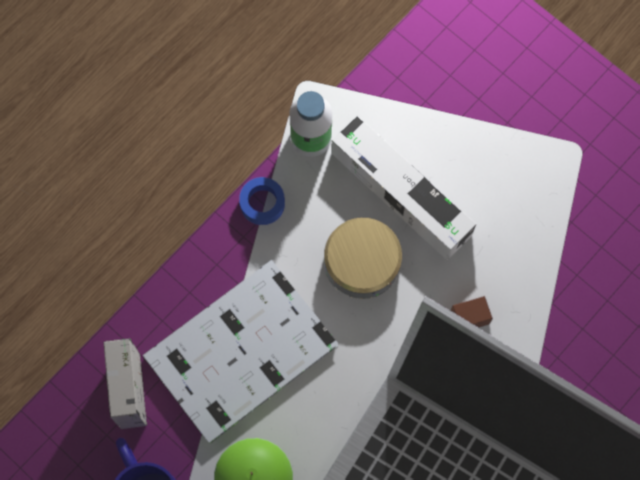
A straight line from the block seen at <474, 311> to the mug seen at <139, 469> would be 0.4 meters long.
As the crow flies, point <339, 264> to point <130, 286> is 1.0 meters.
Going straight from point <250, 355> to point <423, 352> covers 0.2 meters.
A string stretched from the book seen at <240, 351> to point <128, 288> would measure 1.0 meters.
